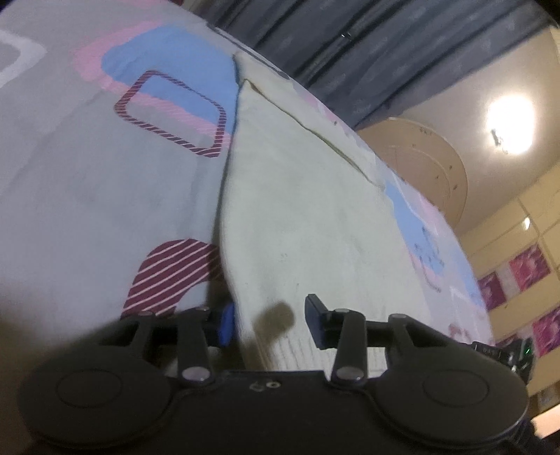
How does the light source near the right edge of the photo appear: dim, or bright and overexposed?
Bright and overexposed
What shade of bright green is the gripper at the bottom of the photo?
It isn't green; it's black.
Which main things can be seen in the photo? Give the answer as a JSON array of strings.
["cloth item", "patterned fabric surface", "black gripper", "bright light"]
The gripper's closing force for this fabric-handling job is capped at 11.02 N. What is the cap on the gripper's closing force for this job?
The closing force is capped at 11.02 N.
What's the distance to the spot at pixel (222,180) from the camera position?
approx. 20.2 centimetres
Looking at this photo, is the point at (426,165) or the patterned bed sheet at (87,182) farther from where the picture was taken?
the point at (426,165)
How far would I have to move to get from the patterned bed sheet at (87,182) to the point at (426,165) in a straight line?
approx. 211.7 centimetres
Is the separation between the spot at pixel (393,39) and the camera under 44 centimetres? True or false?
false
